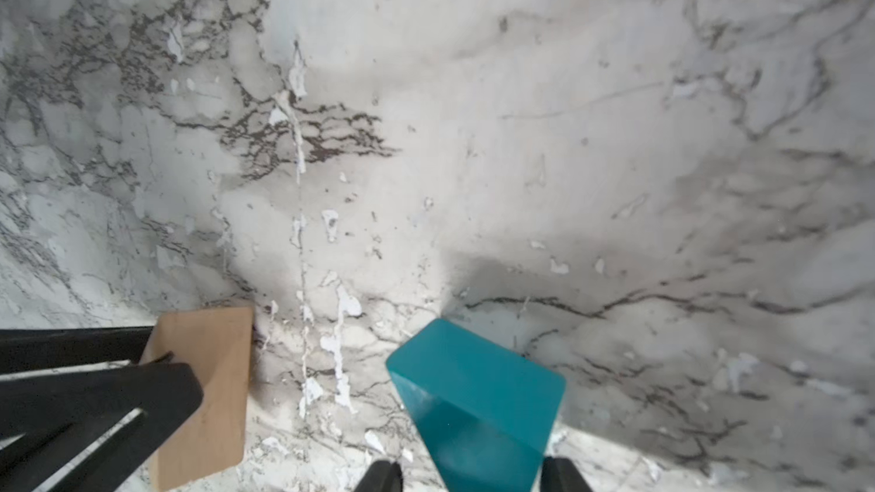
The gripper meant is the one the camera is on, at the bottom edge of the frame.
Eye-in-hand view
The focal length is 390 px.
> Fingertips to the teal triangle @ (473, 419): how far?
approximately 0.9 inches
